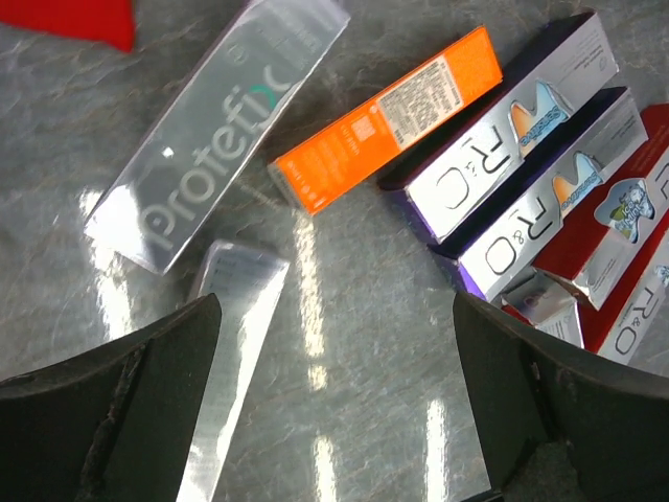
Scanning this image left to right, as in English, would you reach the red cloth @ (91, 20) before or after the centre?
before
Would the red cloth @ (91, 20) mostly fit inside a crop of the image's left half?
yes
